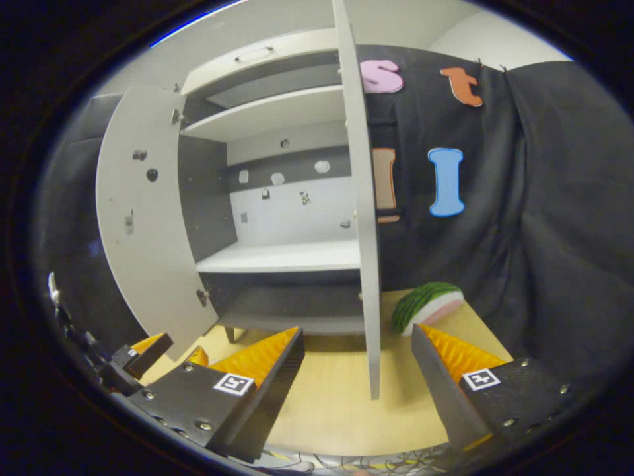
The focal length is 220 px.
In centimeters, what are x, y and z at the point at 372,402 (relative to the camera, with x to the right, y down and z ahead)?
(11.1, 46.8, 35.8)

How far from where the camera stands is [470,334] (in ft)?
1.621

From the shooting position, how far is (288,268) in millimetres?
453

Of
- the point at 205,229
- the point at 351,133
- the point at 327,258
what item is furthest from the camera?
the point at 205,229

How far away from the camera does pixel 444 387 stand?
0.061m

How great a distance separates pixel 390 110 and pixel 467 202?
485 millimetres

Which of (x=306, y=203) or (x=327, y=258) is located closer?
(x=327, y=258)

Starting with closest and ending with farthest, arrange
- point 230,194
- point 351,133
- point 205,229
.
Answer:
1. point 351,133
2. point 205,229
3. point 230,194

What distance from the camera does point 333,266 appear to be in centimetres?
43.2

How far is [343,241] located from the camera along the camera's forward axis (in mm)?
613

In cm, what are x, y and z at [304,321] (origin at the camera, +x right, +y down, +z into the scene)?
(-4.4, 28.0, 58.4)

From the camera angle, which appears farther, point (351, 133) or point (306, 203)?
point (306, 203)

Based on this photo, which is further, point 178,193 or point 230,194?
point 230,194

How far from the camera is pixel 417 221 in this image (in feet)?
2.252

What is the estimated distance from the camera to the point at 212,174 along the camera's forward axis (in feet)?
2.064

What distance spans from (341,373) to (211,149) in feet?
2.945

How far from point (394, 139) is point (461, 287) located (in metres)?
0.740

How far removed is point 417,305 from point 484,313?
599 millimetres

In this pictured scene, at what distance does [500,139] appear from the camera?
51.0 centimetres

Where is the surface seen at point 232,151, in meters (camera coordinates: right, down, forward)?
(-0.329, -0.361, 0.680)

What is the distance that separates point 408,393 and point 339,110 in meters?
0.900

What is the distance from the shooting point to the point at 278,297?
2.347ft

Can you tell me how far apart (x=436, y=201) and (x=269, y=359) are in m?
0.747
